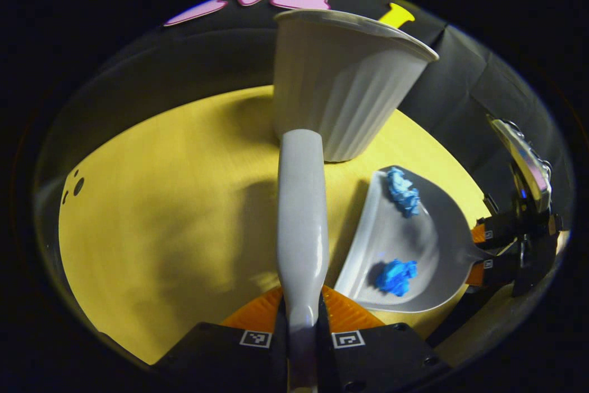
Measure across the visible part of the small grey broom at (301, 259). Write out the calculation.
True size ≈ 3.2 cm
Opposite edges: (277, 259), (327, 259)
Size in the image = 327 − 277 = 50 px
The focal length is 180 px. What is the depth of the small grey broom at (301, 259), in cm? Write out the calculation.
Distance = focal length × true size ÷ size in the image = 180 × 3.2 ÷ 50 = 11.5 cm
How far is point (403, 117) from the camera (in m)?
0.41
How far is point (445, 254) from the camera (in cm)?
20.4
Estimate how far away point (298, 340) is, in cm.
8.2
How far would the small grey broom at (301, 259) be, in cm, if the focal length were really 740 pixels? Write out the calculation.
Distance = focal length × true size ÷ size in the image = 740 × 3.2 ÷ 50 = 47.4 cm
